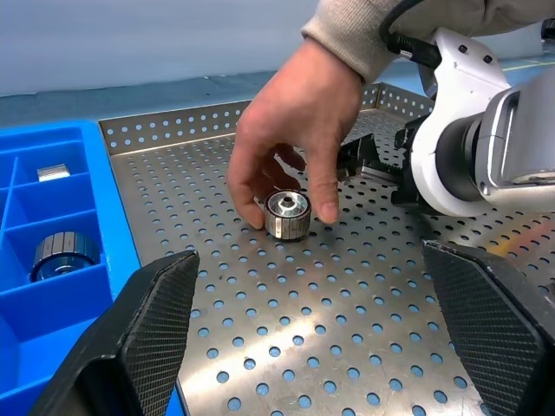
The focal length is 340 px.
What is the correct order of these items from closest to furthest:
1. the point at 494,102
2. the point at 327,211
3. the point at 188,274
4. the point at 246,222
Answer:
the point at 188,274 < the point at 494,102 < the point at 327,211 < the point at 246,222

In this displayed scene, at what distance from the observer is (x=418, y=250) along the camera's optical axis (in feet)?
0.890

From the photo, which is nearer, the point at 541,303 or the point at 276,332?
the point at 541,303

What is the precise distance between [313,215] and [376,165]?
7.9 centimetres

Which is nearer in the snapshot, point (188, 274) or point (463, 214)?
point (188, 274)

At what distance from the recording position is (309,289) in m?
0.234

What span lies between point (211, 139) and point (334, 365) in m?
0.316

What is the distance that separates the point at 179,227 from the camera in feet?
0.935

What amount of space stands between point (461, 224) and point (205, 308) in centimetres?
23.2

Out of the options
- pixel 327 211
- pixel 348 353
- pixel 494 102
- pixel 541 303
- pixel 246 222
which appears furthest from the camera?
pixel 246 222

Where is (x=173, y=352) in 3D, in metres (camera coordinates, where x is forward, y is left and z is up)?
(0.083, 0.026, -0.034)

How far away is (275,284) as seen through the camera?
0.237 m

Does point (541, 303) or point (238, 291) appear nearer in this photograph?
point (541, 303)

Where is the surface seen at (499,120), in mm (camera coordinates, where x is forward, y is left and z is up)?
(160, -103, 43)

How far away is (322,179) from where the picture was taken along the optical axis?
0.778 feet

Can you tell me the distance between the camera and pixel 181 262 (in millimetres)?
92

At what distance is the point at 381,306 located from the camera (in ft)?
0.741

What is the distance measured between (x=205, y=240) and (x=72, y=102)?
398 millimetres

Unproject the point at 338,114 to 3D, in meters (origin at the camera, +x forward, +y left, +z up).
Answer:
(0.226, -0.039, 0.064)

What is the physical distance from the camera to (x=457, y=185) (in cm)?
19.9

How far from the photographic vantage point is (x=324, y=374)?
0.188 meters

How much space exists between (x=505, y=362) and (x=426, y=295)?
176 millimetres

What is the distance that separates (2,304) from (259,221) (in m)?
0.168
